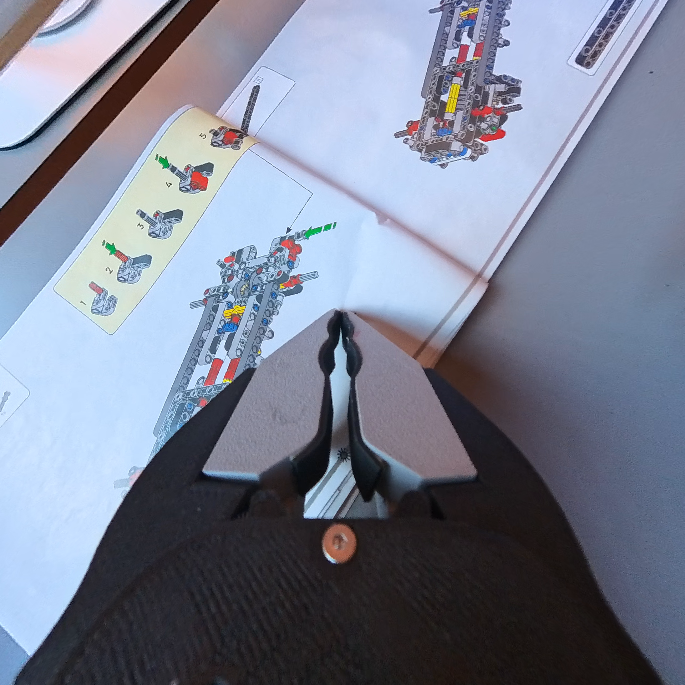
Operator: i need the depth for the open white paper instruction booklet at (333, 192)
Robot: 14.9 cm
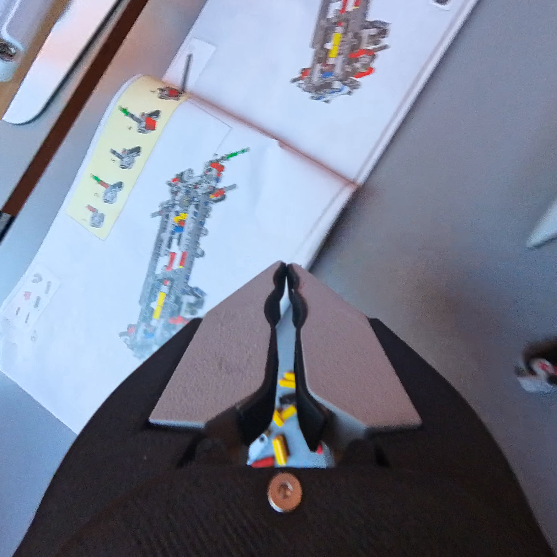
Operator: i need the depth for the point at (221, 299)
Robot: 20.4 cm
